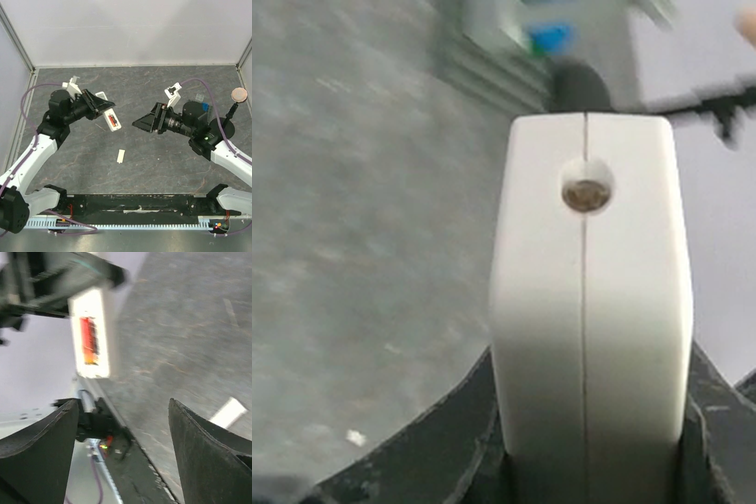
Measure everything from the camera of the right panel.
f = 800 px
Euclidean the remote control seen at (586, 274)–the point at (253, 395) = 35 cm
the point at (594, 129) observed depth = 9 cm
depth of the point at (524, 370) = 8 cm
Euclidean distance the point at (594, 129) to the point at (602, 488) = 4 cm
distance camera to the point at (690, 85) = 81 cm
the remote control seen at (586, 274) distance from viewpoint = 8 cm
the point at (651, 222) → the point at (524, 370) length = 2 cm
